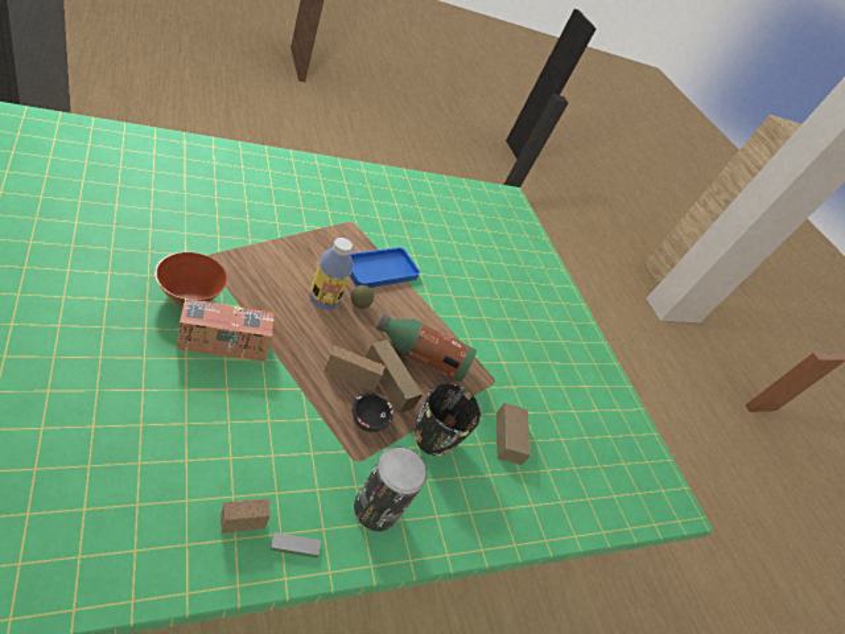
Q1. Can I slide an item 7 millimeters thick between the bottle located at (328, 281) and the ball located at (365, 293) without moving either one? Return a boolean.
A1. true

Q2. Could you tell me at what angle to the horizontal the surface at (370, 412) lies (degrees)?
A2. 0°

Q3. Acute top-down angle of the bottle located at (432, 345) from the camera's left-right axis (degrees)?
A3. 18°

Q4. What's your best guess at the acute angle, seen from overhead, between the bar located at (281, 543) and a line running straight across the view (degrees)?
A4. 1°

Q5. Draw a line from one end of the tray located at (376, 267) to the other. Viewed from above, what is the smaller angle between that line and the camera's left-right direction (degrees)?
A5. 32°

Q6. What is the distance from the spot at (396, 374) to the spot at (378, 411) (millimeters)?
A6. 66 millimeters

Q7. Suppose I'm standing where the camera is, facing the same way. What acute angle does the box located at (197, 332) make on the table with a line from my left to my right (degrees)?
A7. 6°

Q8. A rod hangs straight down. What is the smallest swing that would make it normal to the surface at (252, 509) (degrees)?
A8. 0°

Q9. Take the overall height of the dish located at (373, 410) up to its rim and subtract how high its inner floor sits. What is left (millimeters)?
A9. 15 millimeters

